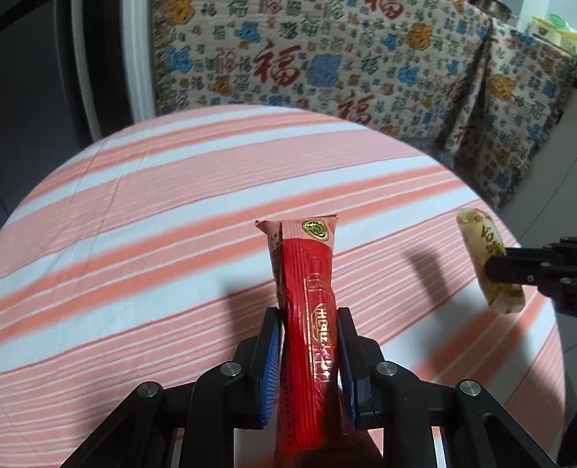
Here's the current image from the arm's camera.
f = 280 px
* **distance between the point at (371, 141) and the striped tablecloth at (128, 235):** 34 centimetres.
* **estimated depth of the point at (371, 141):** 38 centimetres.
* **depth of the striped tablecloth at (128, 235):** 22 centimetres.
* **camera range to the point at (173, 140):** 33 centimetres.
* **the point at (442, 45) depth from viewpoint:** 58 centimetres.
